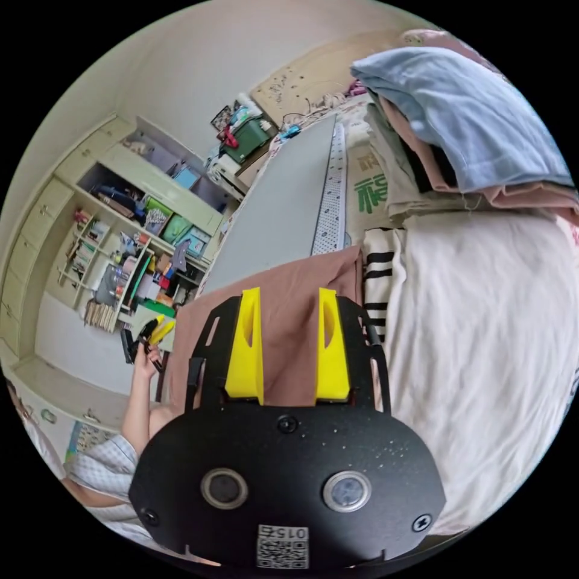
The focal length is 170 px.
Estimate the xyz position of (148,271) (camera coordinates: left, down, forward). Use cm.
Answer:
(223.0, -32.8, 214.1)

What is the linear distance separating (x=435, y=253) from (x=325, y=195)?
339mm

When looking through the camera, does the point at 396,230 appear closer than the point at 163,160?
Yes

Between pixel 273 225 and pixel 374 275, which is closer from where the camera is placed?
pixel 374 275

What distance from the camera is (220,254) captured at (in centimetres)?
77.2

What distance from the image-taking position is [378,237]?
235 mm

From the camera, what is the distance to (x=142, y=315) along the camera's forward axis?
70.36 inches

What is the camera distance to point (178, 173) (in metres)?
2.120

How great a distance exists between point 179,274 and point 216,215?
4.334ft

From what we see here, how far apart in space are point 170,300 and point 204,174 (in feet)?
7.394

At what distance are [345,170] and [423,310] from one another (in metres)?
0.455

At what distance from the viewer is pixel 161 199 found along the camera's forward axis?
1.923m

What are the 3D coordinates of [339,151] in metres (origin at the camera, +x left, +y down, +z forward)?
(-0.188, -0.516, 0.483)

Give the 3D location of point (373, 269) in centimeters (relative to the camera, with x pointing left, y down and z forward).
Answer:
(-12.1, -3.2, 22.1)

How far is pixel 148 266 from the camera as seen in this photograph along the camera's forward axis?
209.4 cm

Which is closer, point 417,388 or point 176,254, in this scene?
point 417,388

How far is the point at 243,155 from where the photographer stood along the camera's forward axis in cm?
176.6

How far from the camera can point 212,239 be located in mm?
2615

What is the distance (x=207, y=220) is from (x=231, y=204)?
0.673 meters

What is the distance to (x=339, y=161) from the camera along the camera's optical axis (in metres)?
0.446

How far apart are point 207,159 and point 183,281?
1874 millimetres

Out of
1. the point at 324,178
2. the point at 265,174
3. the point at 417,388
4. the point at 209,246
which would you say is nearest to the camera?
the point at 417,388

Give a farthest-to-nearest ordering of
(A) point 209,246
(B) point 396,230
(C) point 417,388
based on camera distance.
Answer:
1. (A) point 209,246
2. (B) point 396,230
3. (C) point 417,388
